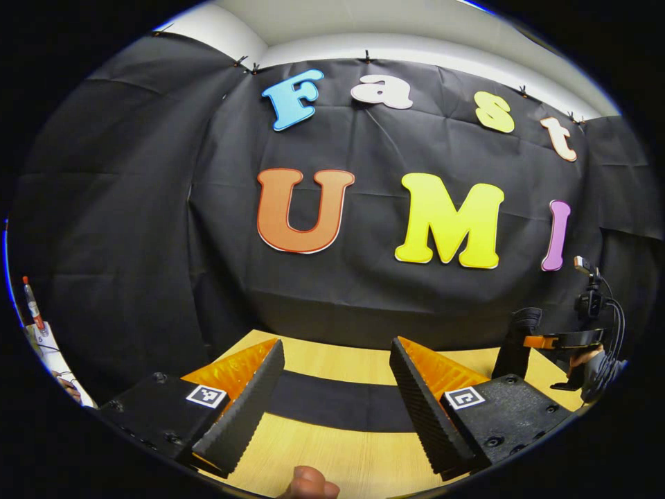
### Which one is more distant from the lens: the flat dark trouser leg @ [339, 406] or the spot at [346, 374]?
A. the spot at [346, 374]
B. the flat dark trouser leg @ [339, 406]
A. the spot at [346, 374]

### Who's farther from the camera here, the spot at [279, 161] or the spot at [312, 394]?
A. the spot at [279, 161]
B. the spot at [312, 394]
A. the spot at [279, 161]

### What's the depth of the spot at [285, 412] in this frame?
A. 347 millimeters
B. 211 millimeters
A. 347 millimeters

